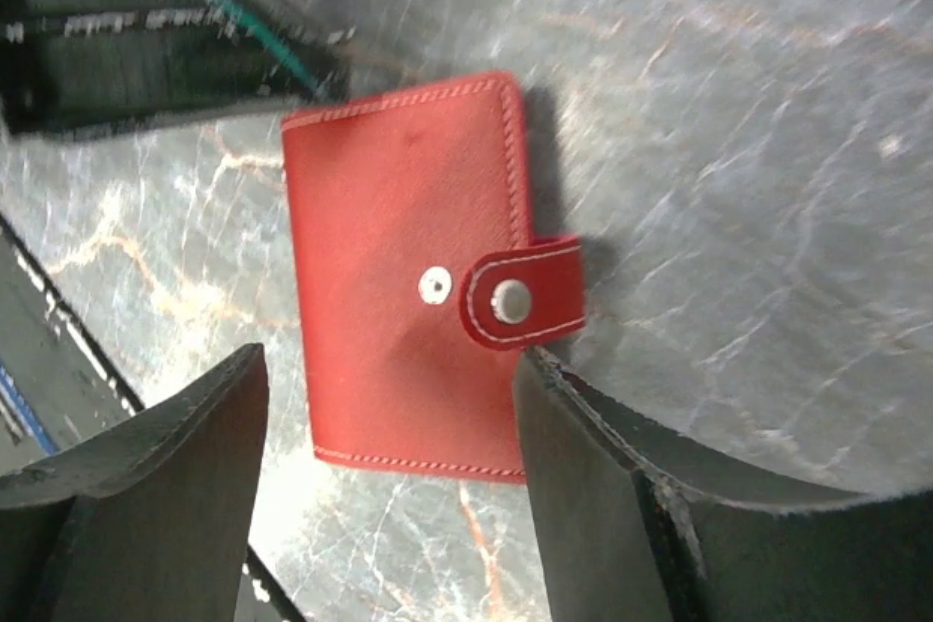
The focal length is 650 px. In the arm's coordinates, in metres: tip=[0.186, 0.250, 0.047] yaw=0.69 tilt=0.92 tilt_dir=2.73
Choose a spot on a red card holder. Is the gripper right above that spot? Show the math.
Red card holder: at (434, 286)
Where the gripper would land: (450, 335)
Error right in the image ≈ -0.004 m
Error up in the image ≈ 0.012 m
Image right, in the arm's axes = (cos(yaw), sin(yaw)) = (cos(0.69), sin(0.69)) = (0.771, 0.637)
Image up, in the arm's axes = (-sin(yaw), cos(yaw)) = (-0.637, 0.771)
Move = error right * image right + error up * image up = -0.004 * (0.771, 0.637) + 0.012 * (-0.637, 0.771) = (-0.011, 0.007) m
New position = tip + move = (0.186, 0.250) + (-0.011, 0.007) = (0.175, 0.257) m
Distance to move = sqrt((-0.011)^2 + 0.007^2) = 0.013 m
Lined up (within 0.02 m)? 0.013 < 0.02, so yes
